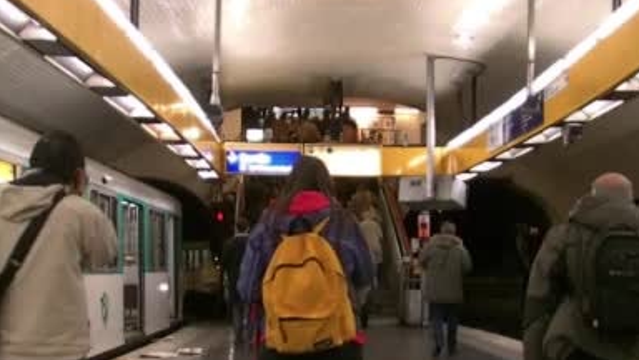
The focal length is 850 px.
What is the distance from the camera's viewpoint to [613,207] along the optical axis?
11.4 feet

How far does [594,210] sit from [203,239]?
1855cm

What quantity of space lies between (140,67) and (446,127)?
12.2 meters

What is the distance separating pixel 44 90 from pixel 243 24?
3338 mm

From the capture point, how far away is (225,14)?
10545 mm

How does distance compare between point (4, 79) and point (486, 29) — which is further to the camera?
point (486, 29)

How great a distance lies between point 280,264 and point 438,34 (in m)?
8.93

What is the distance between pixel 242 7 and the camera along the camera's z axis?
33.6 feet

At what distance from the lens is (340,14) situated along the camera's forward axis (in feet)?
34.9

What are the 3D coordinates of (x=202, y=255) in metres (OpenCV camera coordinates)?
(-2.64, 1.71, 19.06)

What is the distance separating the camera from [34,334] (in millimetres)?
2869

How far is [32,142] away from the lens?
7.72 meters

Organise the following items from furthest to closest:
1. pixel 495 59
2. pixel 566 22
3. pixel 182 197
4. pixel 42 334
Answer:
pixel 182 197 → pixel 495 59 → pixel 566 22 → pixel 42 334

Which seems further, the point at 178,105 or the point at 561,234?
the point at 178,105

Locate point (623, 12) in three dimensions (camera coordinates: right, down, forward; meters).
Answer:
(2.10, -1.15, 5.88)

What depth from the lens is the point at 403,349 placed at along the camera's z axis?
36.4ft

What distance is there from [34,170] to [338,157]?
11819mm

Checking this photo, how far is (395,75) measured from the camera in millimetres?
14627

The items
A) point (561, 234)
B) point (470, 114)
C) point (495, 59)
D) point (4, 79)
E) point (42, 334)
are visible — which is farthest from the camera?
point (470, 114)

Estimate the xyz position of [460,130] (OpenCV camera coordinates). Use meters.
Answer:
(2.82, -0.98, 17.01)

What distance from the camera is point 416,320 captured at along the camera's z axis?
15534 mm

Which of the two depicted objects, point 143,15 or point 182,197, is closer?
point 143,15

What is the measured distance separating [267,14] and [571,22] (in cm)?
367
